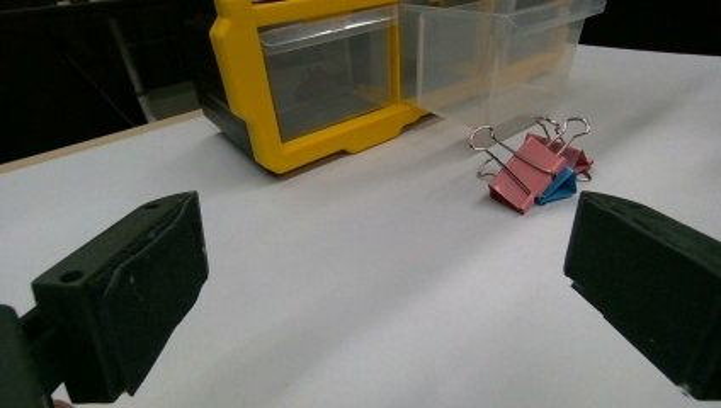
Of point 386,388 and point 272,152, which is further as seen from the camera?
point 272,152

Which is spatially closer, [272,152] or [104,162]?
[272,152]

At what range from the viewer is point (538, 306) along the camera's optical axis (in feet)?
0.527

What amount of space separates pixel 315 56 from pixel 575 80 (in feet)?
1.084

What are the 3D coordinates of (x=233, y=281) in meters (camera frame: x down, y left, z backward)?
(0.039, 0.063, -0.185)

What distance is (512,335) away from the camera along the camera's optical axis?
0.149 meters

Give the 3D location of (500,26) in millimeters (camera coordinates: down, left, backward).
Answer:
(-109, -87, -225)

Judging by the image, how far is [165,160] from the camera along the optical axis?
1.029 ft

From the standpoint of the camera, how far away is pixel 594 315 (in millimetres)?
155

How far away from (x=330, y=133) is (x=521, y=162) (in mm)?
140

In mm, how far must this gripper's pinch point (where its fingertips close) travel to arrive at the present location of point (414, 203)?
126

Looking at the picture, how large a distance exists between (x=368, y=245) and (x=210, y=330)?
0.289ft

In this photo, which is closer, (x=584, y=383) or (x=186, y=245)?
(x=186, y=245)

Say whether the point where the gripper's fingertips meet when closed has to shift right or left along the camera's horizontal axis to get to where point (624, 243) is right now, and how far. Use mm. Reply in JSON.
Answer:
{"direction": "right", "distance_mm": 39}

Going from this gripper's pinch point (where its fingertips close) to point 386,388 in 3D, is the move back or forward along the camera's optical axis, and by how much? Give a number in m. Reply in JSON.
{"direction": "forward", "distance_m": 0.021}

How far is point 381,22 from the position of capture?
0.277 metres

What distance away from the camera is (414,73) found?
0.304 m

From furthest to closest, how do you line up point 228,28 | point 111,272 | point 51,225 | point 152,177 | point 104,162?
point 104,162, point 152,177, point 51,225, point 228,28, point 111,272

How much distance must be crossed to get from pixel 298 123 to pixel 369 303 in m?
0.162

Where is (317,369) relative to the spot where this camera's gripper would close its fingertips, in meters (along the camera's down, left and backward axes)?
(0.058, 0.027, -0.029)

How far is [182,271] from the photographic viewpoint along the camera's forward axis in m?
0.082

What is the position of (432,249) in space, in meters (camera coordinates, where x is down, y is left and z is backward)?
(0.024, -0.039, -0.196)

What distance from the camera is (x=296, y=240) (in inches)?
8.26

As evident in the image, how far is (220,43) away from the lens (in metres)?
0.217

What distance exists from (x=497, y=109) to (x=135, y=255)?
0.258 meters

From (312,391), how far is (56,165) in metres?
0.325

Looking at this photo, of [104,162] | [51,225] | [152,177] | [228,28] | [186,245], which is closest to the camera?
[186,245]
